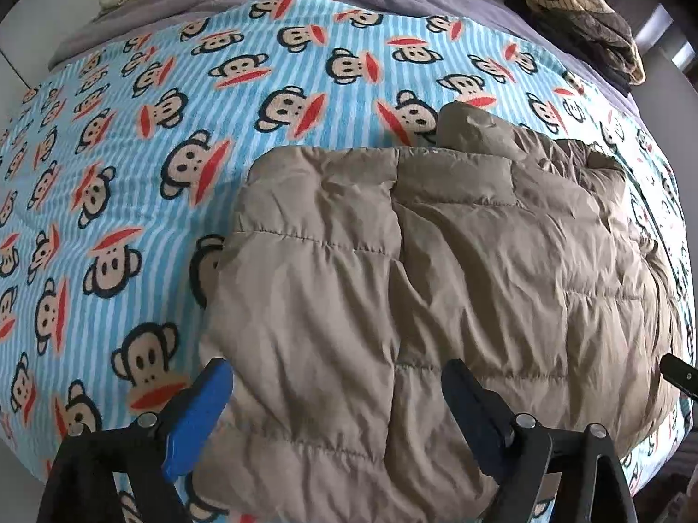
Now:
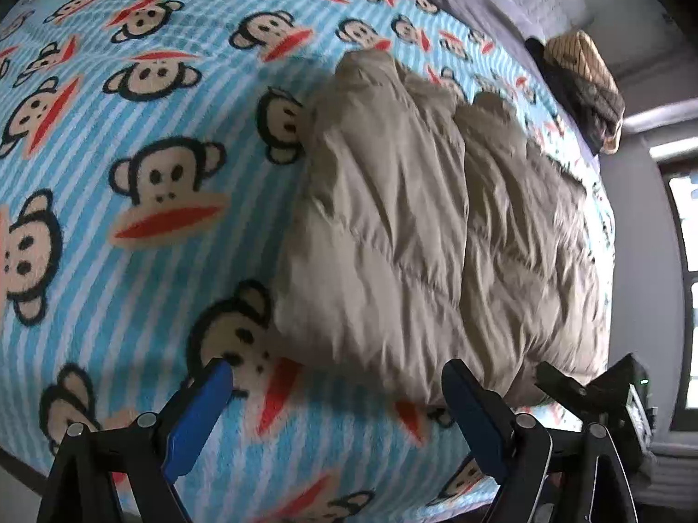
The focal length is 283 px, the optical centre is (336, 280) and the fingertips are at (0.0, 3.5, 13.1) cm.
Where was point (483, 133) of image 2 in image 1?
[438, 191]
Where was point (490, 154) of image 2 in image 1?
[439, 228]
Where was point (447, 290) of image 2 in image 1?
[363, 449]
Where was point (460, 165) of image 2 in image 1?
[379, 284]
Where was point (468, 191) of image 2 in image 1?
[393, 319]
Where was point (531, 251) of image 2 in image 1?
[510, 356]
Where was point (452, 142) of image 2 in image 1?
[371, 250]
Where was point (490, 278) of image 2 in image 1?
[437, 416]
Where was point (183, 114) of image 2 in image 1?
[140, 303]
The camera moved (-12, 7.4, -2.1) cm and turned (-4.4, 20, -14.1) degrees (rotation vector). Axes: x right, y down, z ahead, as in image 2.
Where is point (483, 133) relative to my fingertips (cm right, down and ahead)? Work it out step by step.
Same point in image 1: (438, 191)
Lens distortion: too large to triangulate
Depth by eye ≈ 21.1 cm
Right of the camera ≈ 13.7 cm
Down from the camera ≈ -13.7 cm
Offset = (right, down, depth) - fingertips = (13.7, -13.7, 21.1) - (0.0, 3.5, 13.1) = (13.7, -17.2, 8.0) cm
Would the fingertips close on that exact spot? no
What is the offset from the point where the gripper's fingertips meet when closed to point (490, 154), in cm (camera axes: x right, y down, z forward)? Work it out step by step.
Same point in image 1: (439, 228)
Lens distortion: too large to triangulate
Depth by eye ≈ 20.0 cm
Right of the camera ≈ 13.3 cm
Down from the camera ≈ -10.9 cm
Offset = (right, down, depth) - fingertips = (13.3, -10.9, 20.0) - (0.0, 3.5, 13.1) = (13.3, -14.4, 6.9) cm
Would the fingertips close on that exact spot? no
